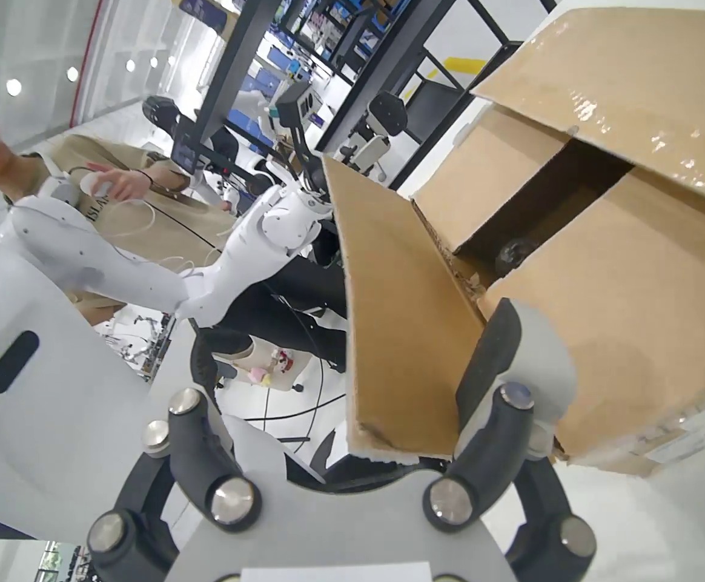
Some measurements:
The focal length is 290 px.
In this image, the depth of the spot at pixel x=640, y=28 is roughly 17.2 cm.
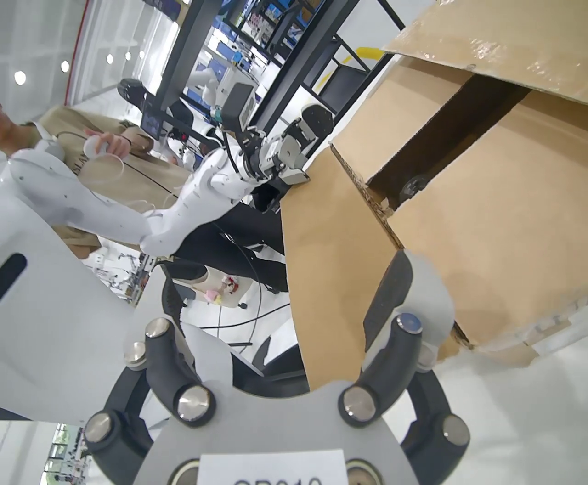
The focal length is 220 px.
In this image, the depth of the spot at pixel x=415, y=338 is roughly 7.1 cm.
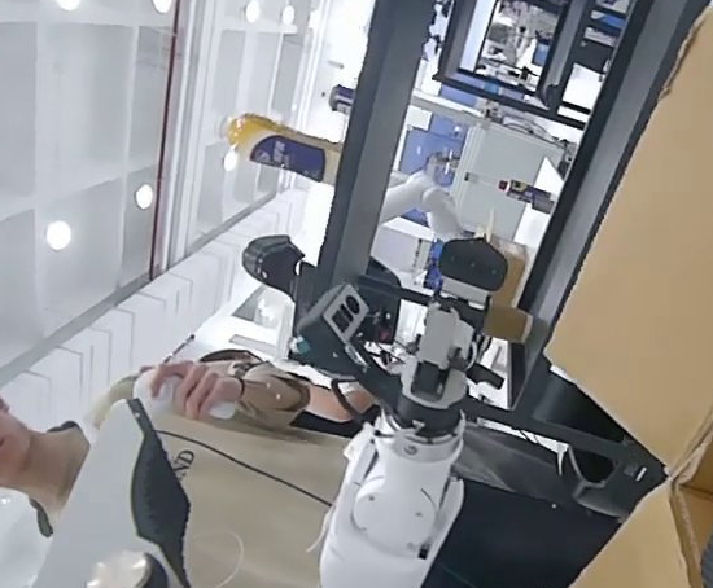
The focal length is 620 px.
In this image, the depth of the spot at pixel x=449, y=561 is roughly 91.1 cm.
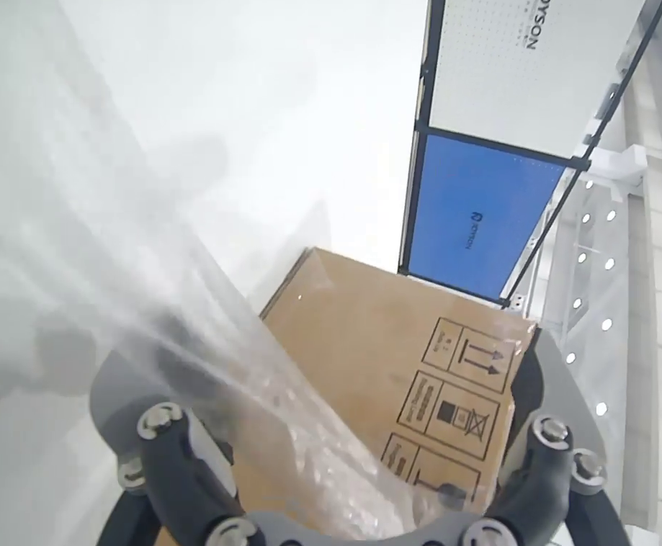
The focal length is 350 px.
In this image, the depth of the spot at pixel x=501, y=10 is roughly 177.7 cm.
